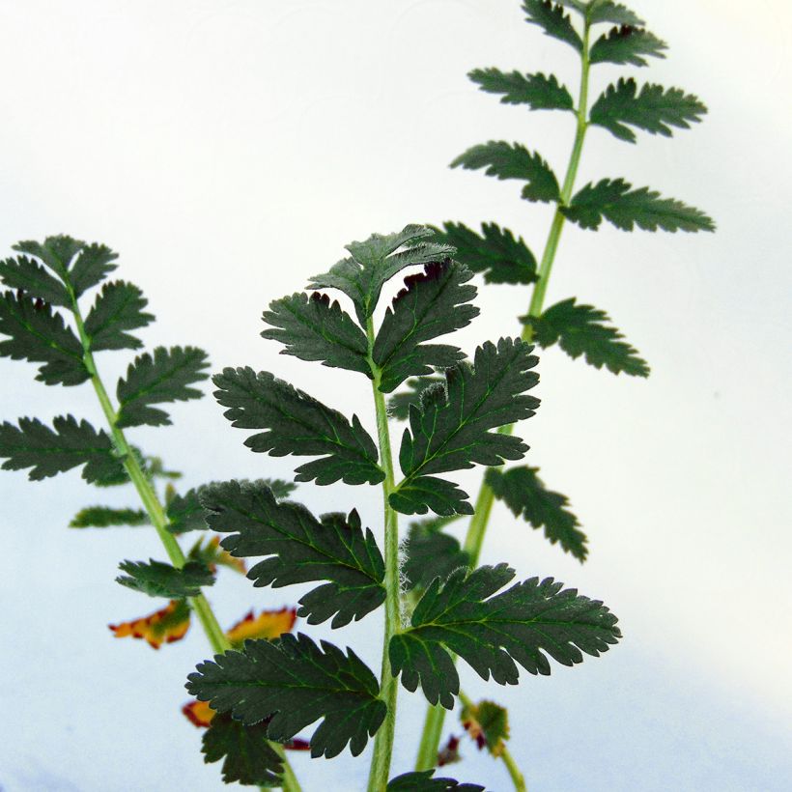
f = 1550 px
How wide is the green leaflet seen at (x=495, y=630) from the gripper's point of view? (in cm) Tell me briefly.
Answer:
Just about 1.5cm.
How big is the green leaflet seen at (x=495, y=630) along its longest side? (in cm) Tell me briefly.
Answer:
Roughly 2.7cm.
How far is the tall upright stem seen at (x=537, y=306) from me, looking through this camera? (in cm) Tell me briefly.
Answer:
It's roughly 28.4cm from the lens.
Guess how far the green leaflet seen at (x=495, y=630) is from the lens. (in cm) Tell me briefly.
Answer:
I'd estimate 18.9cm.
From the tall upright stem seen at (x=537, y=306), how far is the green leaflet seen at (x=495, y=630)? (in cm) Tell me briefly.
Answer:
They're about 10.6cm apart.
